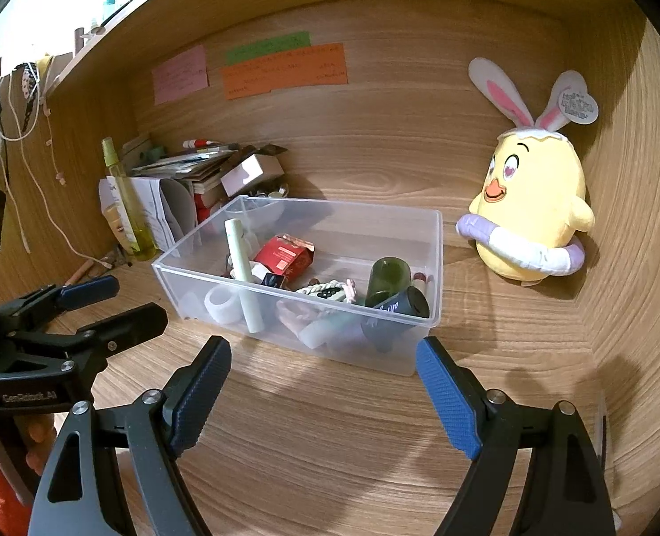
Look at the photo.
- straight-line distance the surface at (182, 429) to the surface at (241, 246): 7.6 in
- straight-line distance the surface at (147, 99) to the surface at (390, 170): 20.1 in
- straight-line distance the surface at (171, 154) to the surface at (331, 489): 21.2 in
